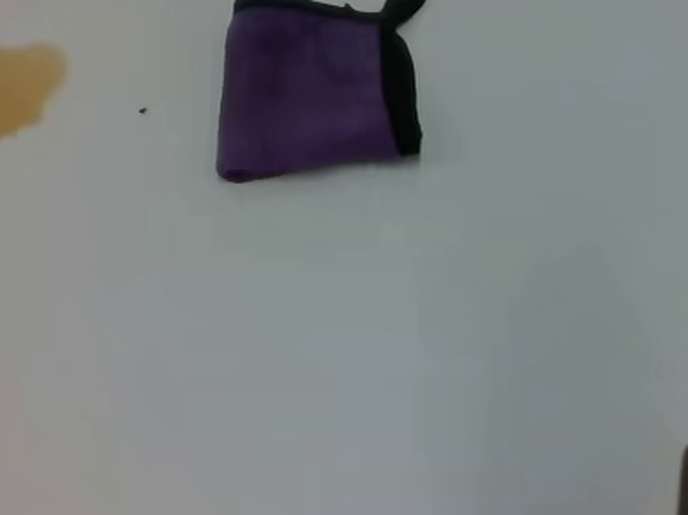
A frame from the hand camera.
How far is the point at (69,334) to the point at (277,34)? [cm]
=> 19.6
Camera-to-point at (276,186) range? [cm]
=> 56.1
Less than 100 centimetres between the lens and the point at (119,80)?
=> Yes.
I'd like the distance from the camera to the point at (277,34). [cm]
=> 59.0
How far does the point at (290,462) lie from the point of view of this shot? [cm]
=> 48.9
How far does the point at (156,196) lie from the point of view of this shot? [cm]
=> 56.1
